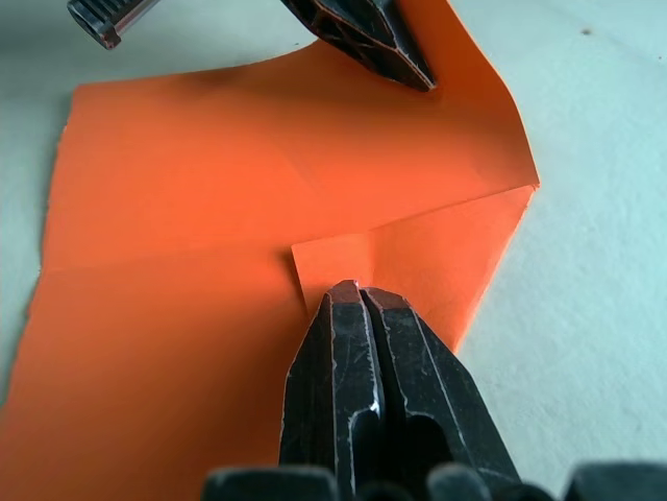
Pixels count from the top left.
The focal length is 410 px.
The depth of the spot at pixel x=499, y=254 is 11.3 cm.
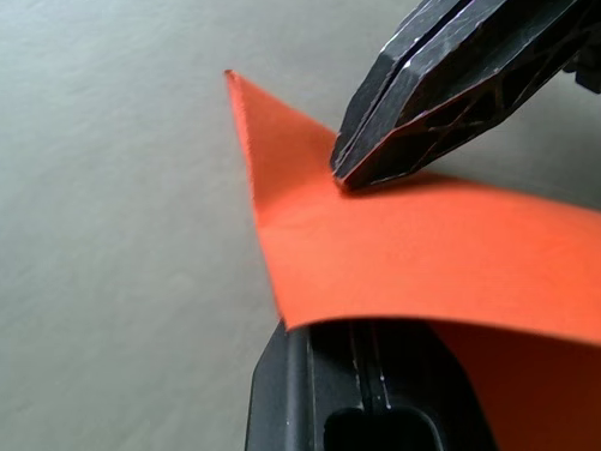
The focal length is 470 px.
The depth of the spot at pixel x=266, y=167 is 11.8 cm.
